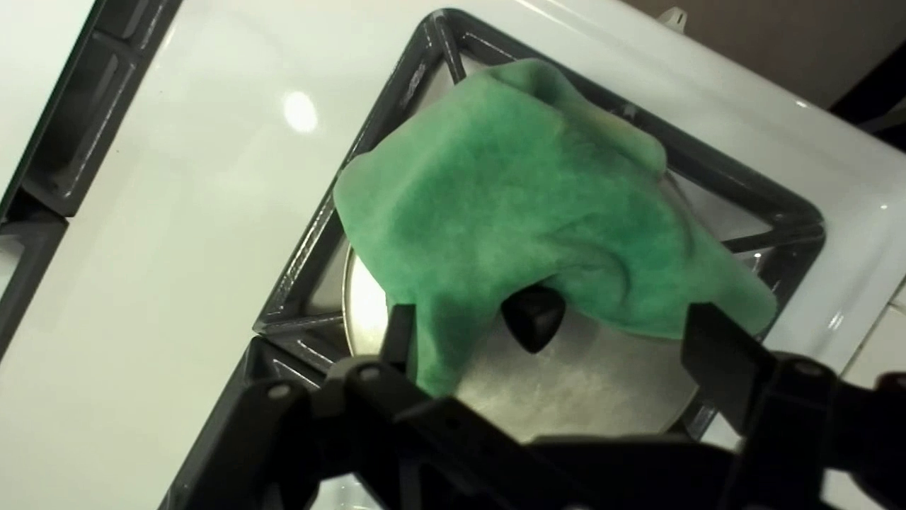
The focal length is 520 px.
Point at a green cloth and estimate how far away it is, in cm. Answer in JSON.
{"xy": [509, 191], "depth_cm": 18.0}
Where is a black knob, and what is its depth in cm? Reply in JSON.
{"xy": [534, 320], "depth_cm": 18.0}
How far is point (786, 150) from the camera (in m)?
0.293
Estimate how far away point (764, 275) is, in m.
0.299
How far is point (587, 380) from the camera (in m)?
0.230
